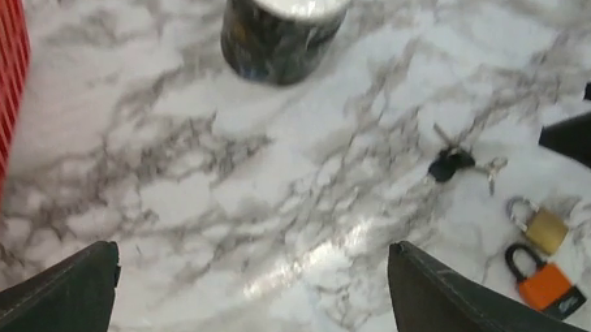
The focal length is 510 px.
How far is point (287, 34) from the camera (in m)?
0.398
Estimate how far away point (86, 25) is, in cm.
45.8
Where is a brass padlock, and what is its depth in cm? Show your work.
Position in the image: (543, 228)
Opposite edges: (507, 205), (562, 242)
Apparent size = √((562 − 507)² + (242 − 205)²) = 66 px
Actual size ≈ 5.7 cm
Depth = focal length × actual size ÷ apparent size = 510 × 5.7 ÷ 66 = 44.0 cm
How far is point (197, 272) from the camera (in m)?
0.400
